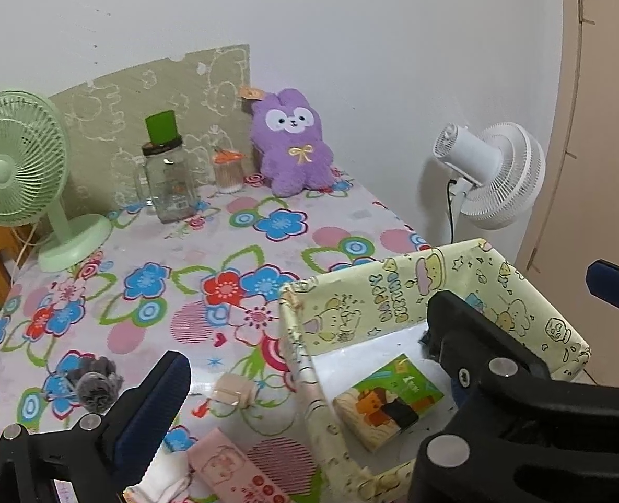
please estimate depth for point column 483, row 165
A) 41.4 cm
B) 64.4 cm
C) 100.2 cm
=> B) 64.4 cm
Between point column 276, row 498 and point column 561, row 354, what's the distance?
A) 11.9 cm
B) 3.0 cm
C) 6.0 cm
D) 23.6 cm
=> D) 23.6 cm
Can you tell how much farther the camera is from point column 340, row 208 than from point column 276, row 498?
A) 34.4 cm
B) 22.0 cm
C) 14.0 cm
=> A) 34.4 cm
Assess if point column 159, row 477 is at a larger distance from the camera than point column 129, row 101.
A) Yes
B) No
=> B) No
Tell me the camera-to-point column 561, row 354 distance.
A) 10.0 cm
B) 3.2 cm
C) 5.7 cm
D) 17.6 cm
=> D) 17.6 cm
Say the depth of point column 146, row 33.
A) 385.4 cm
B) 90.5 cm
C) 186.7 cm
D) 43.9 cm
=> D) 43.9 cm
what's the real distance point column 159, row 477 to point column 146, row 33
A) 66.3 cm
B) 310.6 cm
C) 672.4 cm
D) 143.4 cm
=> A) 66.3 cm
